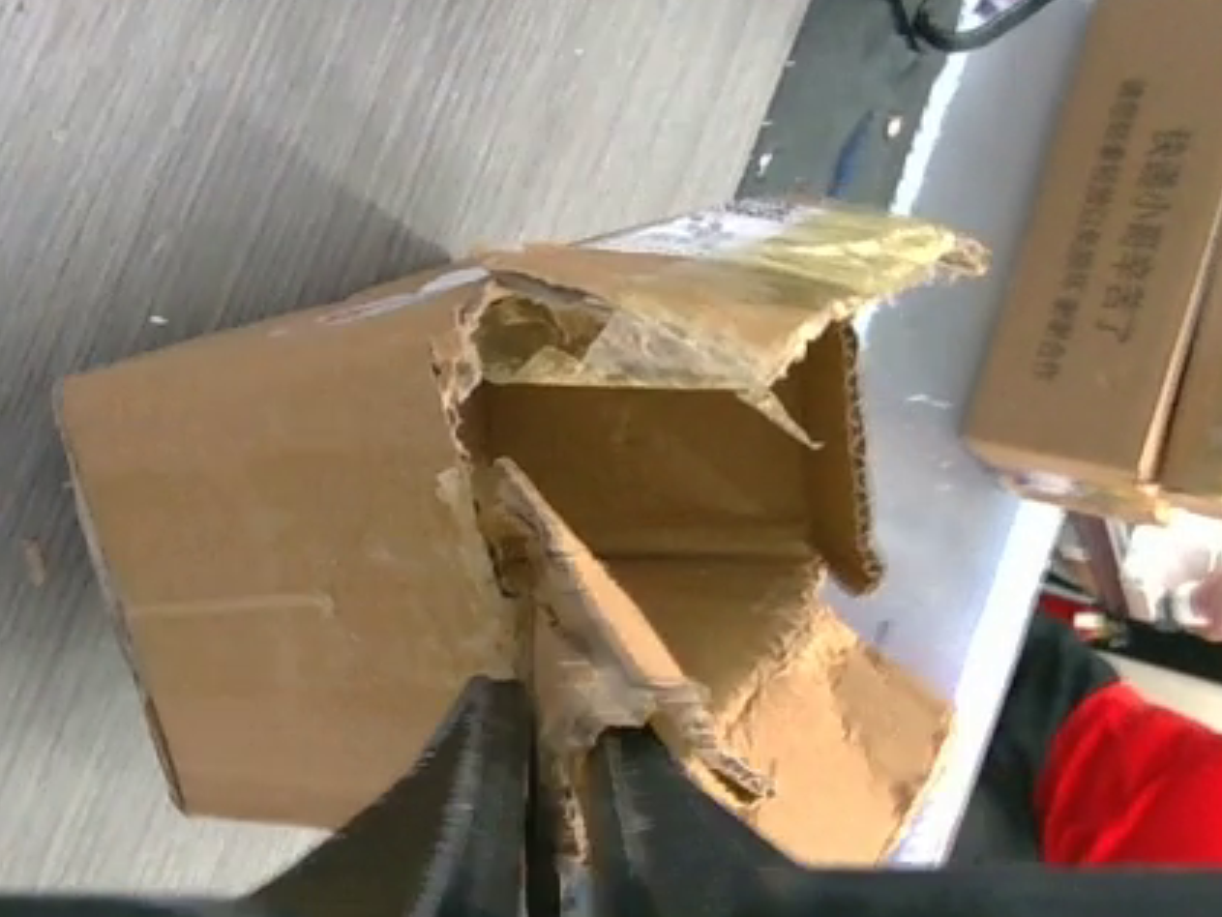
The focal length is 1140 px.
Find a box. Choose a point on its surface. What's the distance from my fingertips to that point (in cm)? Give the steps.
Where the fingertips would meet: pixel (551, 706), depth ≈ 14.9 cm
Box: pixel (1081, 372), depth ≈ 58.2 cm
Ahead = object depth − fingertip depth = 58.2 − 14.9 = 43.3 cm
Right of the fingertips ≈ 26.2 cm
Down from the fingertips ≈ -11.8 cm
Distance = √(ahead² + right² + down²) = √(43.3² + 26.2² + (-11.8)²) = 52.0 cm
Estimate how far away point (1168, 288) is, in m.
0.563
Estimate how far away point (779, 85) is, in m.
0.376
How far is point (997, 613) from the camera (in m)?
0.778
